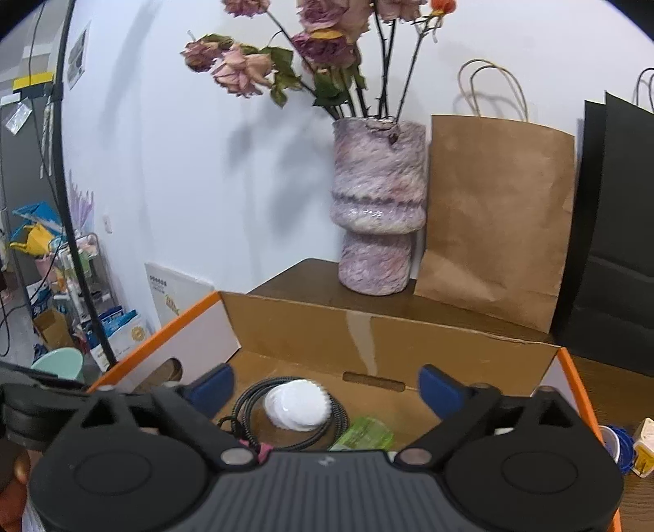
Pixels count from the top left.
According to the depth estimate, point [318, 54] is 10 inches from the camera.
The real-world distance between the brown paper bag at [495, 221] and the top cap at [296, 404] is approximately 13 inches.
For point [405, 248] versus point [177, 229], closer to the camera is point [405, 248].
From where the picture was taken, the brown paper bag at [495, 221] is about 13 inches away.
